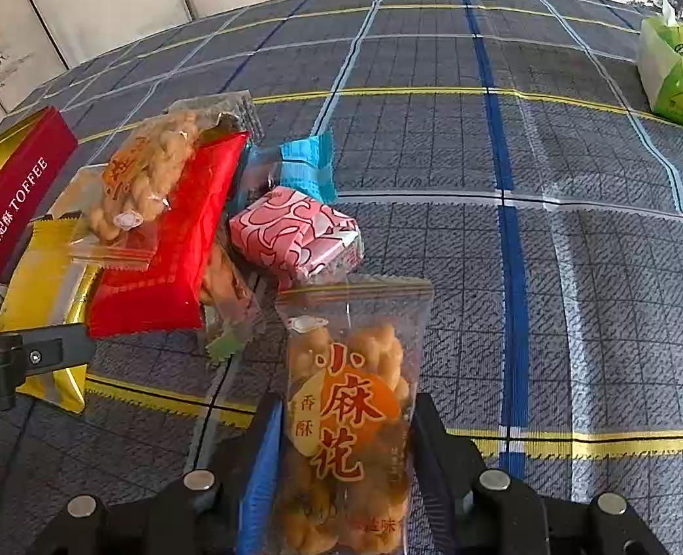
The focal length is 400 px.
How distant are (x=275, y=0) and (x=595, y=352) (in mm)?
590

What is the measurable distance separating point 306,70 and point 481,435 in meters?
0.286

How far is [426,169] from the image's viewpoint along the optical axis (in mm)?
192

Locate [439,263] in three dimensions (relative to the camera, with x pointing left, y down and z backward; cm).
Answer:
(-3.9, -0.6, -15.7)

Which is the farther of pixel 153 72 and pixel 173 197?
pixel 153 72

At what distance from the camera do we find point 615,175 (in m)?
0.170

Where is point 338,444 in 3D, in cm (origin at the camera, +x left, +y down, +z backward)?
(0.1, 4.4, -10.0)

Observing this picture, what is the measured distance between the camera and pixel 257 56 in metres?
0.333

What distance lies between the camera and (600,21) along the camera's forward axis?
0.317m

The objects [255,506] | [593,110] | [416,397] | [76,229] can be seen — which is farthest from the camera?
[593,110]

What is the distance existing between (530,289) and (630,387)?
2.14 inches

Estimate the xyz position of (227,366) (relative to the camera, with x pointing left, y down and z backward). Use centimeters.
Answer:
(4.3, 3.4, -14.6)

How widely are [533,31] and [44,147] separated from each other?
0.456 meters

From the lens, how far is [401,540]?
9.0 cm

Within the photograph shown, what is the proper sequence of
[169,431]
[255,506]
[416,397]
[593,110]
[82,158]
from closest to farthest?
[255,506], [416,397], [169,431], [593,110], [82,158]

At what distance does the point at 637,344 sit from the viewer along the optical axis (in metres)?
0.118

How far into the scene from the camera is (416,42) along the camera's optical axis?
0.296 metres

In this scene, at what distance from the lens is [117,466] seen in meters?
0.126

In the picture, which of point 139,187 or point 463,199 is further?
point 463,199

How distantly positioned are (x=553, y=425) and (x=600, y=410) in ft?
0.062

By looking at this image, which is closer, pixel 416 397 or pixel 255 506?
pixel 255 506

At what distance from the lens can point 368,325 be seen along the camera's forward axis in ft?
0.401

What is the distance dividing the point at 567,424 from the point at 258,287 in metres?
0.129
